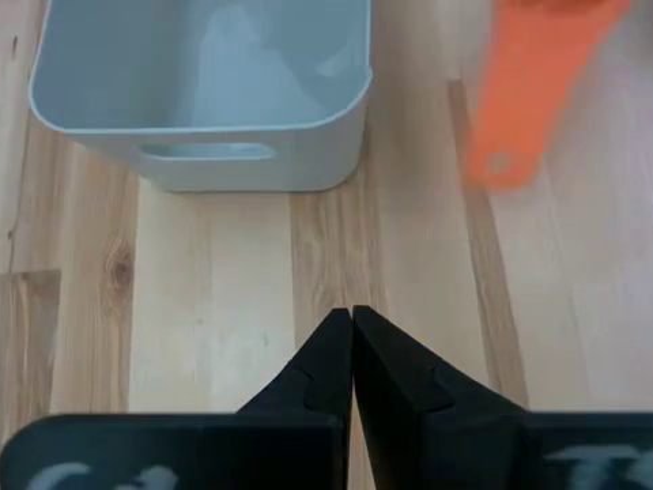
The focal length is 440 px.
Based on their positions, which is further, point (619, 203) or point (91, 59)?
point (619, 203)

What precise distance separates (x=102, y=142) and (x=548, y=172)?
211 mm

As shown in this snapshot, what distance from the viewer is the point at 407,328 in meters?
0.21

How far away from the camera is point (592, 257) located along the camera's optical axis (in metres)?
0.22

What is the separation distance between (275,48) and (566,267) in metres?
0.20

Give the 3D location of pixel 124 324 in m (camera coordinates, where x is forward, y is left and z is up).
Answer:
(0.227, 0.107, -0.042)

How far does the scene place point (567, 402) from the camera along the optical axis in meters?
0.20

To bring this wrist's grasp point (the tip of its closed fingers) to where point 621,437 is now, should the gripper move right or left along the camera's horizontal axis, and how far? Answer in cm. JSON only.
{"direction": "right", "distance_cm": 1.8}

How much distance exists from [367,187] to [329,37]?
0.10 m

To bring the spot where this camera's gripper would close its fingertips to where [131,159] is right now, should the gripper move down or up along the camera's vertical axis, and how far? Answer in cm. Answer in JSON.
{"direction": "up", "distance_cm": 5.8}

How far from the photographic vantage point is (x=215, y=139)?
16.5cm

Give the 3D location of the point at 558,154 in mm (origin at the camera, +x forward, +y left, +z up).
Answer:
(231, -119, 46)

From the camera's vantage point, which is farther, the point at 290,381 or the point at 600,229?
the point at 600,229

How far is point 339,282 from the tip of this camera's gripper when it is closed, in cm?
11.4

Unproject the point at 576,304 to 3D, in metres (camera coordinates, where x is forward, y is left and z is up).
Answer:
(0.212, -0.117, -0.028)

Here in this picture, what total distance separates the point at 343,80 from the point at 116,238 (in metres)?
0.16

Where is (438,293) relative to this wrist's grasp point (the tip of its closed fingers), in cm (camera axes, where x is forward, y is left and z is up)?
(10.8, -4.9, -0.4)

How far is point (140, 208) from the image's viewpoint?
0.24m

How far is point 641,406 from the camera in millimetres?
199

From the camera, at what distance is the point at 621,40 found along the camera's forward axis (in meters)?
0.24

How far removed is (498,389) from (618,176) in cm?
12.3

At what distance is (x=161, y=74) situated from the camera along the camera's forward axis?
0.26 metres

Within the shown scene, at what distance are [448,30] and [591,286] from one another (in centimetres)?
15.8

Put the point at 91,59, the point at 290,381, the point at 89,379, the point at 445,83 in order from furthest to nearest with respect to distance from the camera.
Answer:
the point at 445,83
the point at 89,379
the point at 91,59
the point at 290,381

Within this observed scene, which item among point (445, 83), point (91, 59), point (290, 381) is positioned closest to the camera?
point (290, 381)

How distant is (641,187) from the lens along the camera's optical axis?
0.733 feet

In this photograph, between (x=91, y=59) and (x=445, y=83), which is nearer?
(x=91, y=59)
